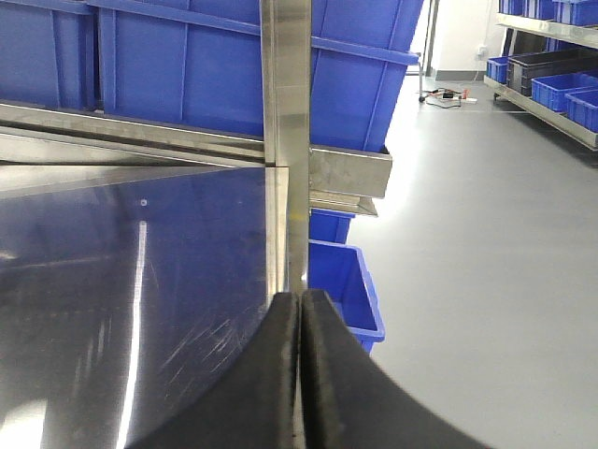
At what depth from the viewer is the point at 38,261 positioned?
1.386 feet

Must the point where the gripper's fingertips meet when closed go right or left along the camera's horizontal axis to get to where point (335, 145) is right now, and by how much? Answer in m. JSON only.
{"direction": "right", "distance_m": 0.059}

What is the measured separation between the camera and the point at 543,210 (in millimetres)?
2297

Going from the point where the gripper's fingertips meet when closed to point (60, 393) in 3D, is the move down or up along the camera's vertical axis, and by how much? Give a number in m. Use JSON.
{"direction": "down", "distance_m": 0.084}

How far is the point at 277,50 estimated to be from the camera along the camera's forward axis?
58.6 cm

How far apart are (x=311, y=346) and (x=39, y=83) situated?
2.443ft

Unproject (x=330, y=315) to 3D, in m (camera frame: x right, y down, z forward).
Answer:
(0.007, 0.023, 0.103)

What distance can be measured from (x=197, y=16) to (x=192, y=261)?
1.239 feet

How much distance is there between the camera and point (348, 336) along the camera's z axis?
0.094m

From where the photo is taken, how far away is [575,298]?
1674 mm

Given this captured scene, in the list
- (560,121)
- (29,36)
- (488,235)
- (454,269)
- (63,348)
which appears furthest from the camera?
(560,121)

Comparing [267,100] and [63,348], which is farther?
[267,100]

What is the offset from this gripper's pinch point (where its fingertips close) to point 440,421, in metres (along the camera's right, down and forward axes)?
(0.020, 0.000, -0.054)

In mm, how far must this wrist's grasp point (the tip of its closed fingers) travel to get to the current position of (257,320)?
240

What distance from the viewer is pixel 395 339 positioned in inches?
58.26

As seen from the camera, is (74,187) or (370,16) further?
(370,16)

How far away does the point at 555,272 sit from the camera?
1.824 m

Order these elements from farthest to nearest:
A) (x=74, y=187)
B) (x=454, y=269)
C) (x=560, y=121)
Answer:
(x=560, y=121), (x=454, y=269), (x=74, y=187)

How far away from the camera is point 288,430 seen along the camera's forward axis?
0.063 m

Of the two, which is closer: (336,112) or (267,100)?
(267,100)

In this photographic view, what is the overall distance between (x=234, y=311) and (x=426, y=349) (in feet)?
4.001

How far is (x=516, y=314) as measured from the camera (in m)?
1.592

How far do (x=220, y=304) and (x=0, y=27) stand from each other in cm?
56.2

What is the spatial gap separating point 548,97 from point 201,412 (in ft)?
12.596

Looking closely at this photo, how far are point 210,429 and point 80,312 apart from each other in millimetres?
342

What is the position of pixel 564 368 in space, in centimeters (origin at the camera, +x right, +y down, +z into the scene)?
(78.2, 46.6, 137.5)

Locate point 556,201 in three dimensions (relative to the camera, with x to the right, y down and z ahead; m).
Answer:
(1.312, -0.042, 2.381)
